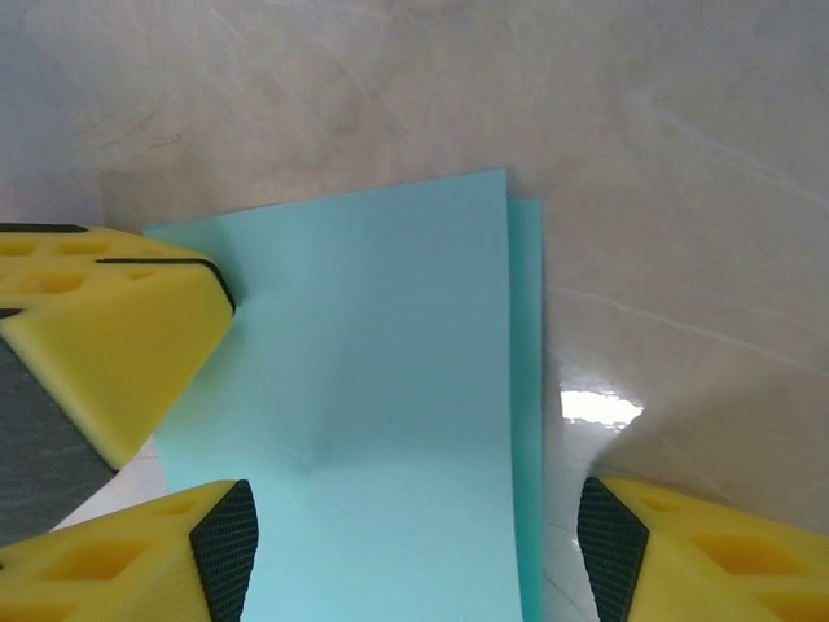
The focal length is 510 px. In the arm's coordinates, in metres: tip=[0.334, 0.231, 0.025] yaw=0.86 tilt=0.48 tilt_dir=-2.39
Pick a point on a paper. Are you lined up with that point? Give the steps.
Paper: pixel (352, 391)
Where the gripper would land: (449, 456)
Offset right in the image ≈ -0.023 m
Offset up in the image ≈ 0.009 m
Image right, in the arm's axes = (cos(yaw), sin(yaw)) = (cos(0.86), sin(0.86)) = (0.652, 0.758)
Image up, in the arm's axes = (-sin(yaw), cos(yaw)) = (-0.758, 0.652)
Move = offset right × image right + offset up × image up = -0.023 × (0.652, 0.758) + 0.009 × (-0.758, 0.652) = (-0.022, -0.012) m
Target = tip + move = (0.334, 0.231) + (-0.022, -0.012) = (0.312, 0.219) m
Length of the move = √((-0.022)² + (-0.012)²) = 0.025 m
Lined up (within 0.02 m)? 0.025 ≥ 0.02, so no
